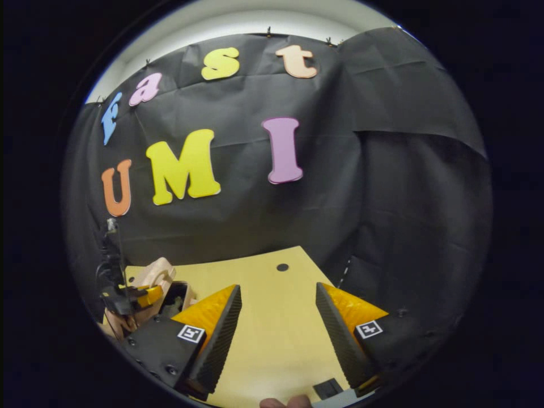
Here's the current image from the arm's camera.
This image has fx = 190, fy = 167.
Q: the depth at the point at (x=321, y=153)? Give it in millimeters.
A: The camera is 778 millimeters from the point at (x=321, y=153).
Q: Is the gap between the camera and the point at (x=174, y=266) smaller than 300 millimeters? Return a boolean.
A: False
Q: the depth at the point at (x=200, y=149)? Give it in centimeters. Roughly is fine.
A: Looks like 66 centimeters.
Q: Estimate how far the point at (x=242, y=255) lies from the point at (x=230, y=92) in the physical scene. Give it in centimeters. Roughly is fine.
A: 88 centimeters or so.
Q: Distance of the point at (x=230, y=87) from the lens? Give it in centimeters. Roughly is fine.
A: Somewhere near 62 centimeters.
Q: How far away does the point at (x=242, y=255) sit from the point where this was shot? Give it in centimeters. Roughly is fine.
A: Somewhere near 86 centimeters.
